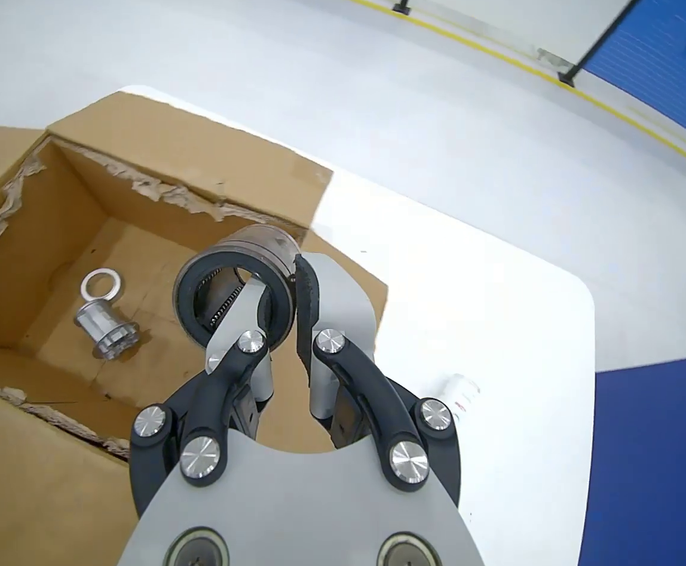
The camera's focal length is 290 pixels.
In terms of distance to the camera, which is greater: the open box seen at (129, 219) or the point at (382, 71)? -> point at (382, 71)
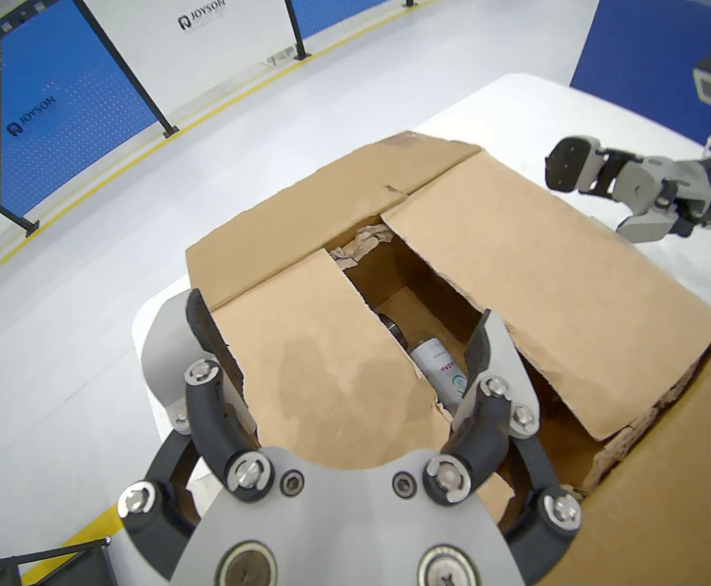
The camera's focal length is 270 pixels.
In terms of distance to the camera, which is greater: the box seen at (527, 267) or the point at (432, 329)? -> point at (432, 329)
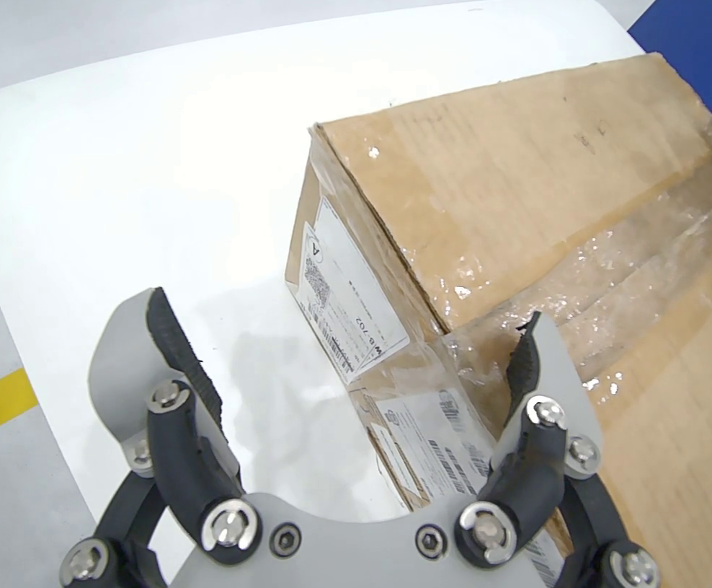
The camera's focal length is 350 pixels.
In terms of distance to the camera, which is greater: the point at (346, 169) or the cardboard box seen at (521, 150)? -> cardboard box seen at (521, 150)
